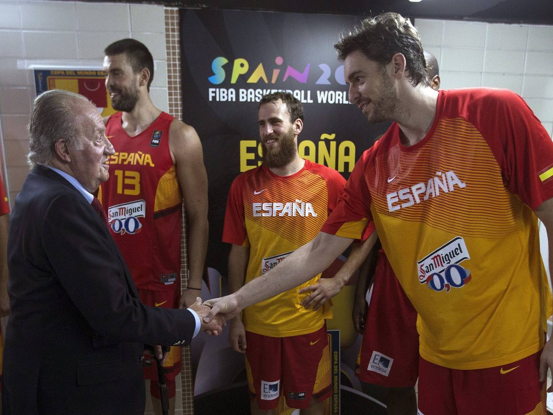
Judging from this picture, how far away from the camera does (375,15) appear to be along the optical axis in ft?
7.40

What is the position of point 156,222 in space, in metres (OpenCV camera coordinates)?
(-0.64, 0.08, 2.08)

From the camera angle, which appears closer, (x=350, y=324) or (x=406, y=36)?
(x=406, y=36)

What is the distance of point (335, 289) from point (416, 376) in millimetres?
612

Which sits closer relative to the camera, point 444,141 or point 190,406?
point 444,141

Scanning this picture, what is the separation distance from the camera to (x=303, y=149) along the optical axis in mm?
2366

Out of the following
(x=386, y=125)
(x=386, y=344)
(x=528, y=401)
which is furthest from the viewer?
(x=386, y=125)

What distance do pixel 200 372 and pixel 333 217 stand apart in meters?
1.51

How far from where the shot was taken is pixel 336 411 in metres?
2.52

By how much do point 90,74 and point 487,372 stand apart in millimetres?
2392

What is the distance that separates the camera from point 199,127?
7.46 ft

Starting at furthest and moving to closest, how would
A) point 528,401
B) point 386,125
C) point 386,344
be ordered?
point 386,125
point 386,344
point 528,401

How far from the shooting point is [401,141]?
140 cm

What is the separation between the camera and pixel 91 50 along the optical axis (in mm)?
2216

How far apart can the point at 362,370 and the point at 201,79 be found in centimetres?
183

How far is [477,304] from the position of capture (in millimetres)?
1244

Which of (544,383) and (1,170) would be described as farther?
(1,170)

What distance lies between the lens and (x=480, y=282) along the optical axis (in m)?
1.23

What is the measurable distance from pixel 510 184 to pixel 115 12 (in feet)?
7.13

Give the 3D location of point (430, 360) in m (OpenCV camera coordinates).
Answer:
(0.56, 0.55, 1.39)

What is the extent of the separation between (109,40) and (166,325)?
5.57 feet

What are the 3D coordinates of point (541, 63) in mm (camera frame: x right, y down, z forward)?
(1738, -942, 2488)

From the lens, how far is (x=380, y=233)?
1.49m
